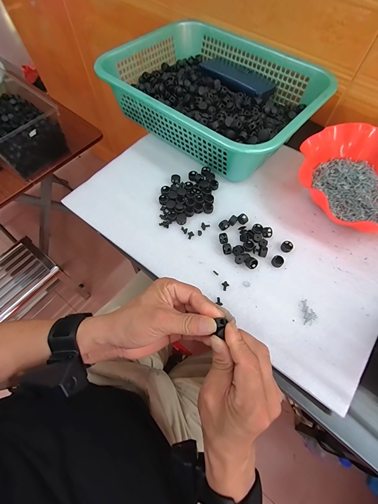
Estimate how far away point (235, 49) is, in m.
0.446
